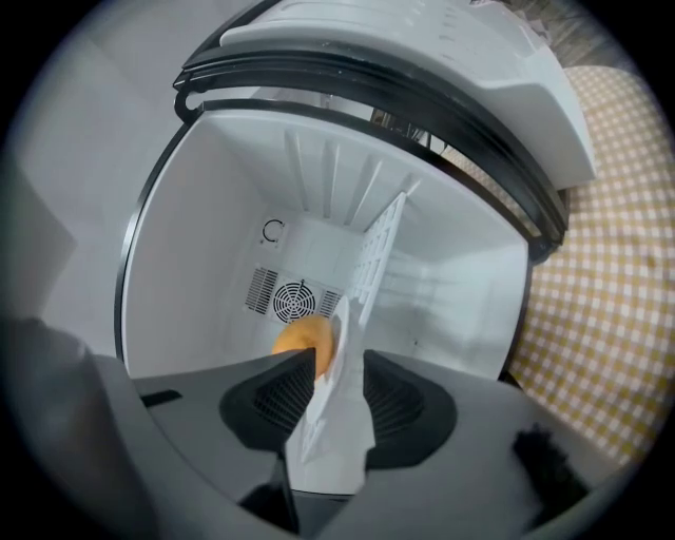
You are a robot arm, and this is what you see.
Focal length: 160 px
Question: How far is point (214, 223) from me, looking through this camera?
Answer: It's roughly 21.7 cm from the lens.

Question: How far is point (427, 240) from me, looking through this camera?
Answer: It's roughly 27.7 cm from the lens.

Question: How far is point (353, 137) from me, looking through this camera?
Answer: It's roughly 13.2 cm from the lens.

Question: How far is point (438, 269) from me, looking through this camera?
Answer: It's roughly 34.2 cm from the lens.

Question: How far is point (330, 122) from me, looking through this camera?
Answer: It's roughly 12.7 cm from the lens.

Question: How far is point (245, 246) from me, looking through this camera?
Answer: It's roughly 32.6 cm from the lens.

